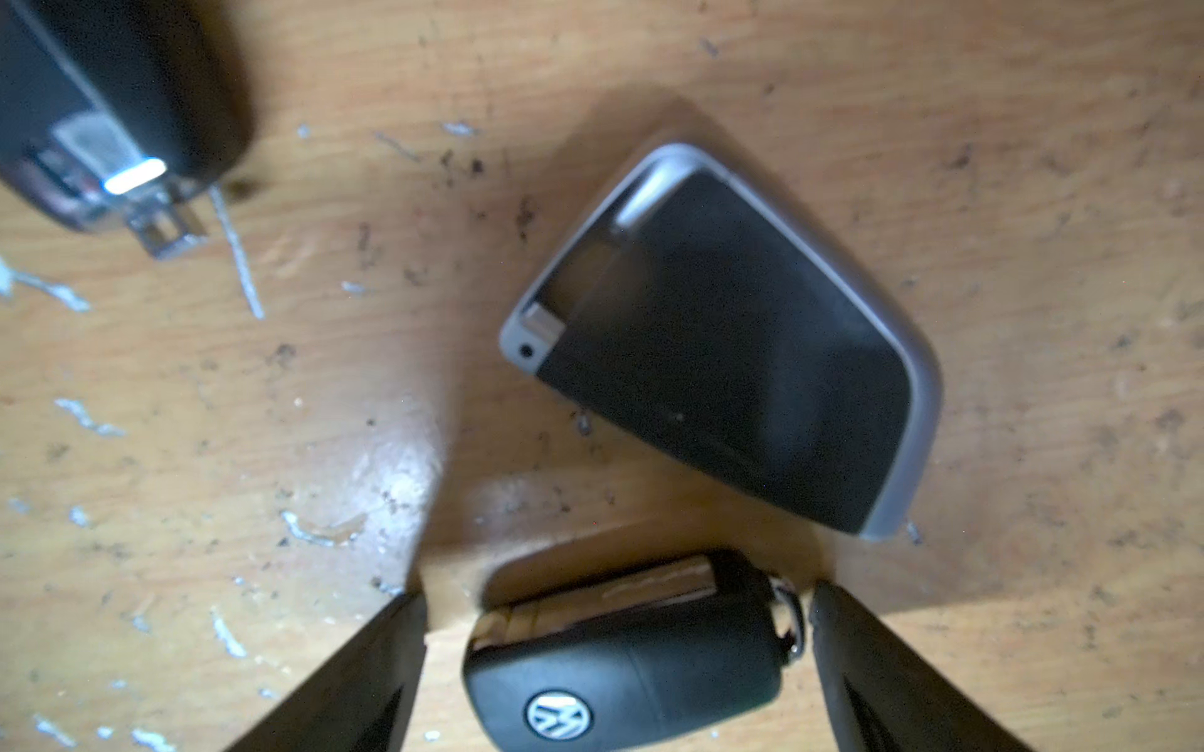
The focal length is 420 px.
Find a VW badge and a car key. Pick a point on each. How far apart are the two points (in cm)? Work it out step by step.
VW badge: pixel (558, 714), depth: about 8.4 cm
Car key: pixel (624, 676), depth: about 8.1 cm
Offset across the image: about 1.6 cm
Depth offset = 8.4 - 8.1 = 0.3 cm
Straight-line distance = sqrt(offset across the image^2 + depth offset^2) = sqrt(1.6^2 + 0.3^2) = 1.6 cm
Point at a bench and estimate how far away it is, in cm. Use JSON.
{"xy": [196, 424], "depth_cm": 7.9}
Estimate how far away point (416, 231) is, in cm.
6.8
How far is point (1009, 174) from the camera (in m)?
0.066
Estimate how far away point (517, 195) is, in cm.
6.7
